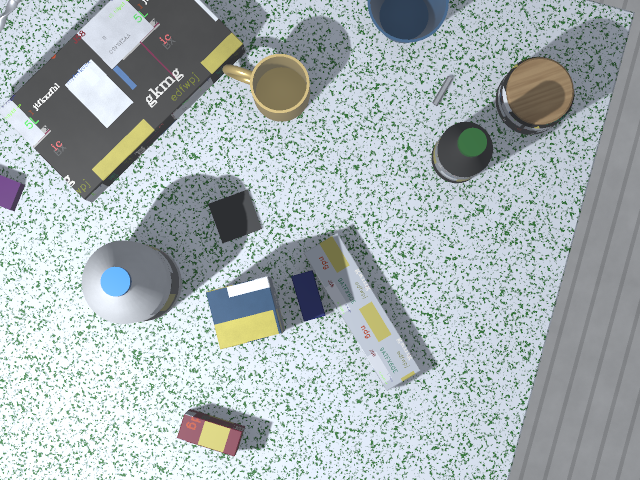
<question>Report the depth value at the box at (362, 311). [m] Just the number.</question>
<answer>2.15</answer>
<question>What's the range from the camera to the bottle at (131, 282), in m? Just the number.</question>
<answer>1.89</answer>
<question>Please tell me the depth of the block at (308, 295) as seen from the camera. [m] Just the number.</question>
<answer>2.16</answer>
<question>Let me know the depth of the tile at (235, 216). [m] Just the number.</question>
<answer>2.18</answer>
<question>Distance of the box at (362, 311) relative to the tile at (235, 216), in m? Just the number.</question>
<answer>0.19</answer>
<question>From the block at (308, 295), how far is point (568, 91), in m? Just the number.</question>
<answer>0.38</answer>
<question>Tell me the distance from the viewpoint to point (224, 209). [m] Just the number.</question>
<answer>2.19</answer>
